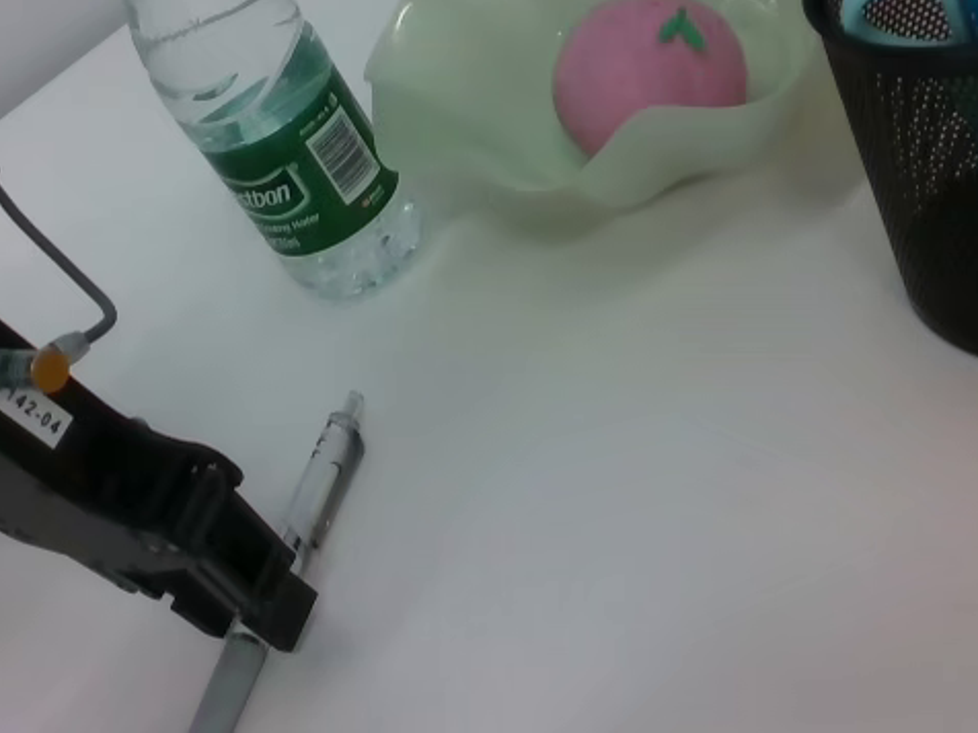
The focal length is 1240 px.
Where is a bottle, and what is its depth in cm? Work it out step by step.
Pixel: (245, 76)
Edge pixels: (174, 119), (311, 28)
Size in pixels = sqrt((311 - 174)^2 + (119 - 28)^2) = 164 px
True size ≈ 5.8 cm
Depth = focal length * true size / size in pixels = 1240 * 5.8 / 164 = 43.9 cm
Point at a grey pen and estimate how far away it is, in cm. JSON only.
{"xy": [337, 454], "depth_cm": 40.7}
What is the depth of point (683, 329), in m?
0.387
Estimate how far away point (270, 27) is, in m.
0.425
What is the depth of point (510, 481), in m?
0.374
